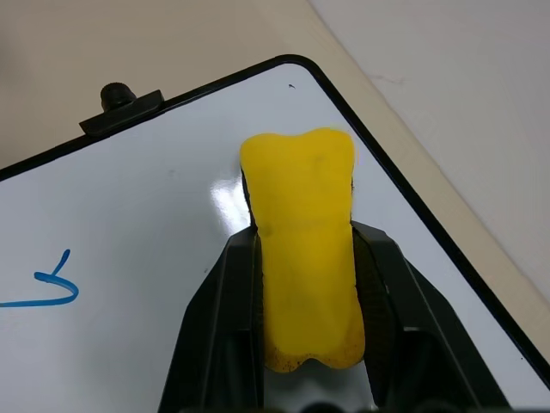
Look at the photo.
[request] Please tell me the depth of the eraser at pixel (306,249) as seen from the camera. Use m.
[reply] 0.090 m
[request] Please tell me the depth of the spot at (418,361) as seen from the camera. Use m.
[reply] 0.064 m
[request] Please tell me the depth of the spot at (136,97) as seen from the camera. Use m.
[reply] 0.135 m
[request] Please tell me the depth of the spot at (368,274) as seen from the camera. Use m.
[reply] 0.080 m
